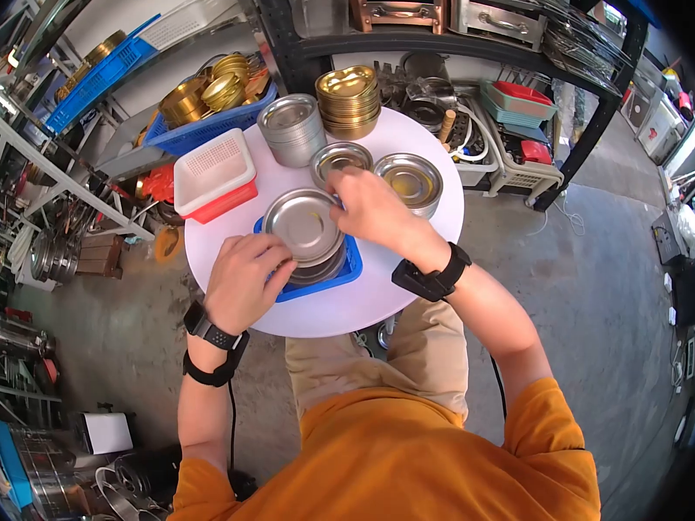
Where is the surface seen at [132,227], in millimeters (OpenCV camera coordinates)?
(-1289, -205, 1212)

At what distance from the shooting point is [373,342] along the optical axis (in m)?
1.02

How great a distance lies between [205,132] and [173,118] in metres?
0.14

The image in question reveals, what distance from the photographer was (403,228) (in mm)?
280

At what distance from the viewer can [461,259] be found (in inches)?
10.72

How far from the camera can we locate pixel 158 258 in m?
1.36

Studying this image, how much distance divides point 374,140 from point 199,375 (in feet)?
1.87

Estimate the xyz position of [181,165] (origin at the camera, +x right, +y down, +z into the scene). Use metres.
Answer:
(-0.362, -0.213, 0.477)

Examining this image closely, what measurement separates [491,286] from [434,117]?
70.9cm

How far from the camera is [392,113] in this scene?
23.17 inches

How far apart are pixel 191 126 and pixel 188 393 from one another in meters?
0.79

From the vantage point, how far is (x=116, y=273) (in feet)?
4.48

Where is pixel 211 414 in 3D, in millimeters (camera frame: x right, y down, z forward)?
(-176, 207, 277)

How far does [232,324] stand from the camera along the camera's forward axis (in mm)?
269

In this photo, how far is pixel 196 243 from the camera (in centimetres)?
49.4

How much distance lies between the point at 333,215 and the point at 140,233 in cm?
161.2

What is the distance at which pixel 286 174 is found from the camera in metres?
0.55

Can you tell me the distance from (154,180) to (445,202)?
1468mm
